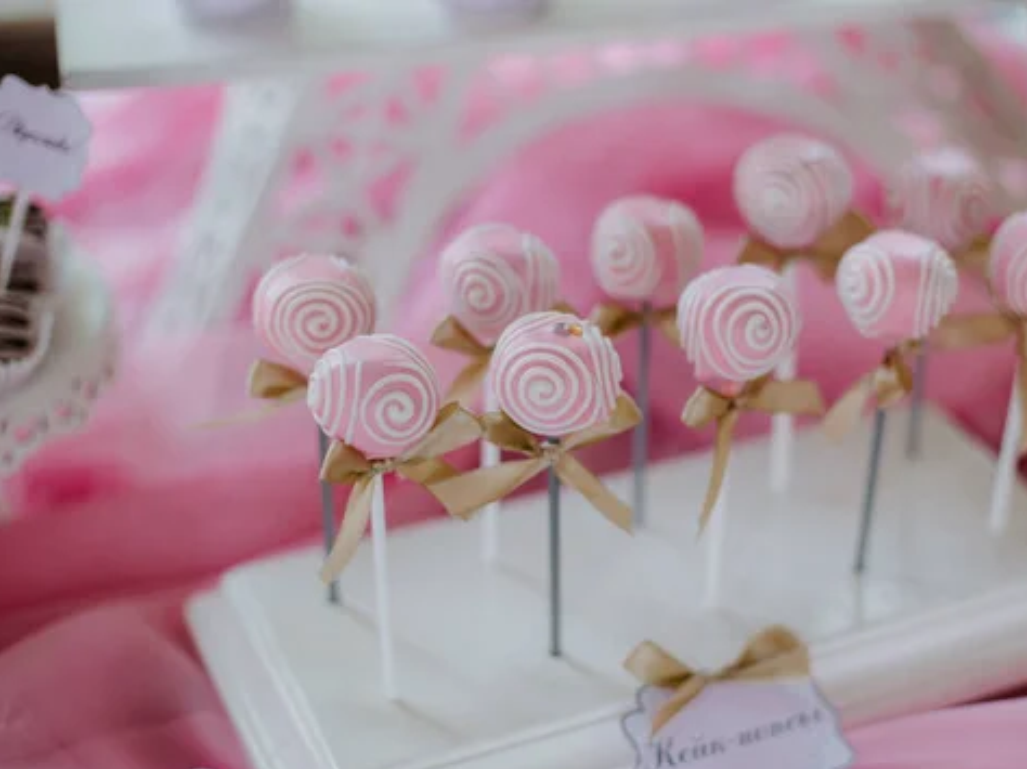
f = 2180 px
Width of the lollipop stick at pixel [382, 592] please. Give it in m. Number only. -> 0.004
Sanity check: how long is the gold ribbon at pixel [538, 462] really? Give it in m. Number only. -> 0.065
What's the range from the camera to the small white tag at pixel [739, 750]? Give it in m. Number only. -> 0.695
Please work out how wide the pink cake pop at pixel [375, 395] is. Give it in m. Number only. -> 0.037
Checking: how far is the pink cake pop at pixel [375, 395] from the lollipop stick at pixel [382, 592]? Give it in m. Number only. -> 0.088
